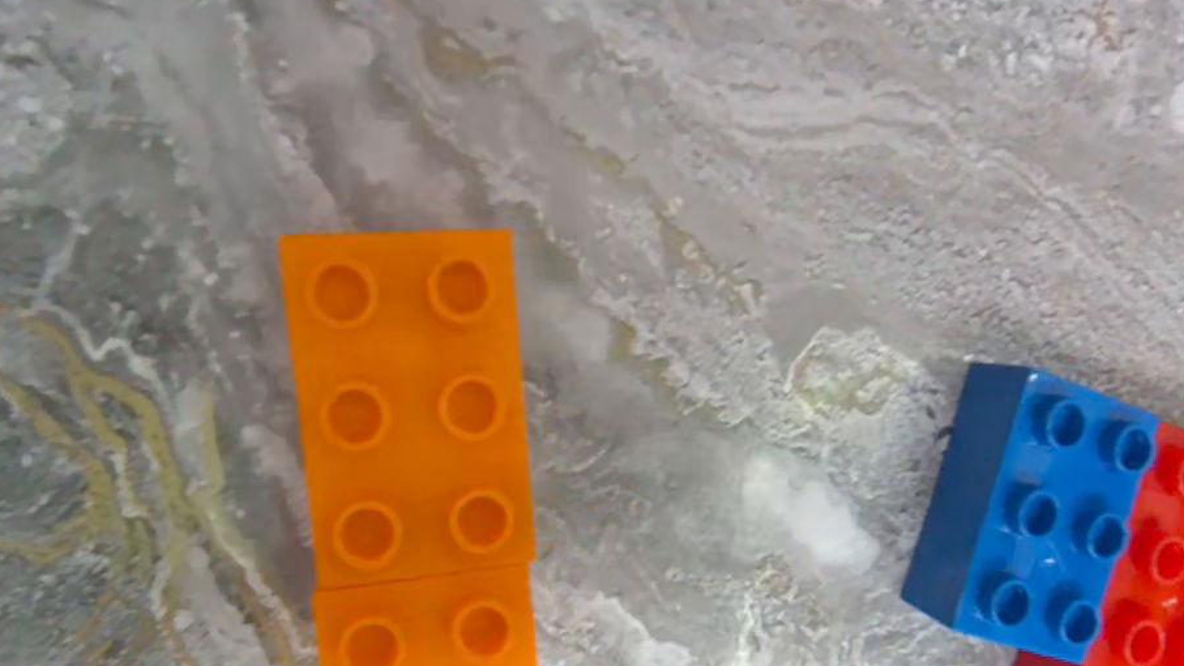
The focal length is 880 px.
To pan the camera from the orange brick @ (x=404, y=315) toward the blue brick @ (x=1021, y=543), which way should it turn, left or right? right
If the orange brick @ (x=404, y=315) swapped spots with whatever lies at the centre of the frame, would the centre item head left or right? left
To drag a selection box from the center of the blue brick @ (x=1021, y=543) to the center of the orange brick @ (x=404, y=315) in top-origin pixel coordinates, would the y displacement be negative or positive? negative
